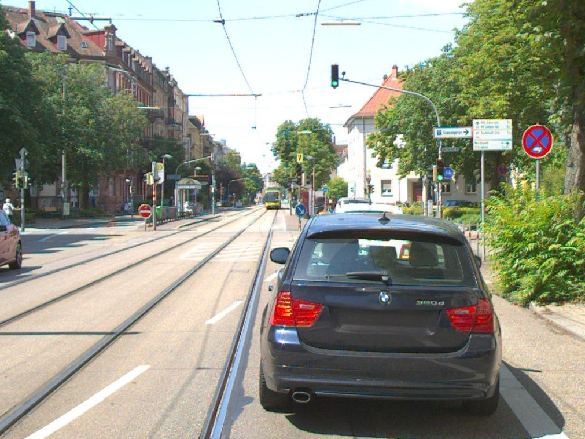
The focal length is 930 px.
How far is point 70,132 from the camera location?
223 ft

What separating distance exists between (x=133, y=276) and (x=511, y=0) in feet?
30.0

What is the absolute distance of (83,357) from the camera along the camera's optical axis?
955cm

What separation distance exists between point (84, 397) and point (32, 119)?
57.4 meters

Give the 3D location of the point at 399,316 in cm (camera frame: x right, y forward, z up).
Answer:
(70, 607, -60)

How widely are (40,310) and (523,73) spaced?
1268 inches

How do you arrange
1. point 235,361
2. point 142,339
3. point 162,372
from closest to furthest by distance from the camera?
point 162,372 < point 235,361 < point 142,339

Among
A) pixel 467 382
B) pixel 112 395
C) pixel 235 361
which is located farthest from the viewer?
pixel 235 361

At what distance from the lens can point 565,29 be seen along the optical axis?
15.0 meters

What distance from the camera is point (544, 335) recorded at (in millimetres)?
11426

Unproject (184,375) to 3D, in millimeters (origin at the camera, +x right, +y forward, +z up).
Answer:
(-956, 8398, -1313)

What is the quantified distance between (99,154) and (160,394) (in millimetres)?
67690

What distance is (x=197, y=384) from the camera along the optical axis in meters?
7.97

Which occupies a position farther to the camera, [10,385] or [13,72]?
[13,72]

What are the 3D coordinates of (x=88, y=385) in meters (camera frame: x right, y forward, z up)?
(-1.69, 7.93, -1.31)

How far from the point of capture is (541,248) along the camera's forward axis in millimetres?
15425

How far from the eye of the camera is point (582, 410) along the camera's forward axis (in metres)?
7.16

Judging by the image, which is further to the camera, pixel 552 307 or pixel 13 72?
pixel 13 72

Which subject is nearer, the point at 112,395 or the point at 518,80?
the point at 112,395

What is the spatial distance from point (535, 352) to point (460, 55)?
4484 cm

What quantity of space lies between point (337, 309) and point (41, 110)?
59.0 meters

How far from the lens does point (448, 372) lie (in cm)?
593

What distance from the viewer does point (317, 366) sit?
609 cm
